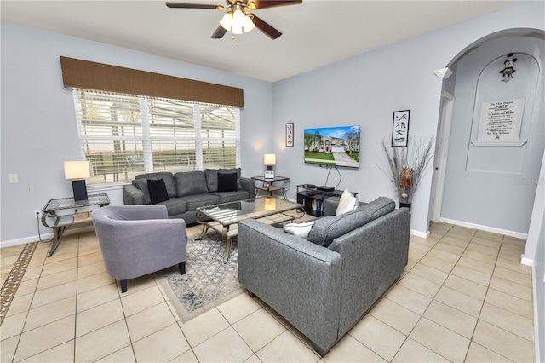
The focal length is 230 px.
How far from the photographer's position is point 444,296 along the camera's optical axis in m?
2.12

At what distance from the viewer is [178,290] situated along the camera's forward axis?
217 centimetres

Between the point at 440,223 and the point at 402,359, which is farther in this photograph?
the point at 440,223

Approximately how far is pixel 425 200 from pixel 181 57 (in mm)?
4497

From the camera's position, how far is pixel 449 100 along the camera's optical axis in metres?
3.70

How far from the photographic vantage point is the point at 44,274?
95.3 inches

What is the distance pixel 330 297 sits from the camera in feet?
4.57

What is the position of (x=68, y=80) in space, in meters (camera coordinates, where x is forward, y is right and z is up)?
(3.20, -2.82, 1.40)

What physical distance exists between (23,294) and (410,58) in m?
5.17

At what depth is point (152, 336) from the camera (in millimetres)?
1670

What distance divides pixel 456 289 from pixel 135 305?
9.65 ft

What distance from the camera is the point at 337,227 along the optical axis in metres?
1.60

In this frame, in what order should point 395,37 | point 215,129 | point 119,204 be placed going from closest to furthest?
point 395,37
point 119,204
point 215,129

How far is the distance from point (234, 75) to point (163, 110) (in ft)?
5.50

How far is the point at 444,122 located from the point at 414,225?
179 centimetres

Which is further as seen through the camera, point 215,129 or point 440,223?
point 215,129

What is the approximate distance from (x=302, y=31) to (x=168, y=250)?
308 cm

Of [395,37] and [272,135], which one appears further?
[272,135]

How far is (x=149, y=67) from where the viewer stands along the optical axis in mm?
3863

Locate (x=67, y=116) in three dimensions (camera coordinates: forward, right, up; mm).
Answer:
(3312, -2937, 934)

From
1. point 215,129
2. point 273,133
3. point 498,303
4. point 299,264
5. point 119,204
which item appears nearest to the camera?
point 299,264

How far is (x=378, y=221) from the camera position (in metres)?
1.82

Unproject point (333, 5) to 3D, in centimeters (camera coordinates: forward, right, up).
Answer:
(246, 65, 188)
